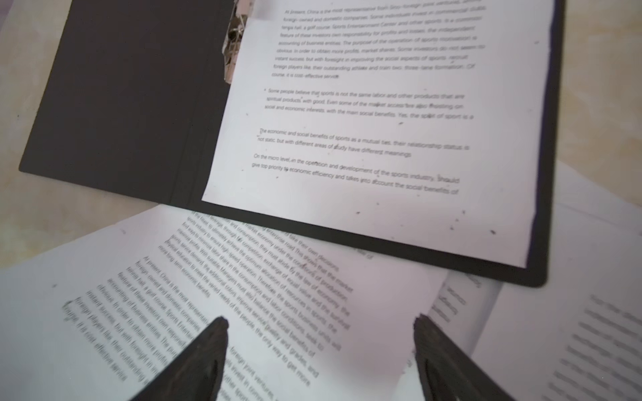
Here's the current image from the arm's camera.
Quick check: fingertips to the book at (380, 141), along the approach axis, how far? Use a full sentence.

The axial distance from the jaws to the book at (380, 141) is 3.4 in.

For the gripper to line up with the book at (380, 141), what vertical move in the gripper's frame is needed? Use a full sentence.

In the eye-in-hand camera, the up/down gap between the gripper's aim and the book at (380, 141) is 2.1 in up.

Tell me the sideways offset of the book at (380, 141) relative to the end effector. Use a full sentence.

I need to move sideways to line up with the book at (380, 141), and the move is 1.7 in to the right.

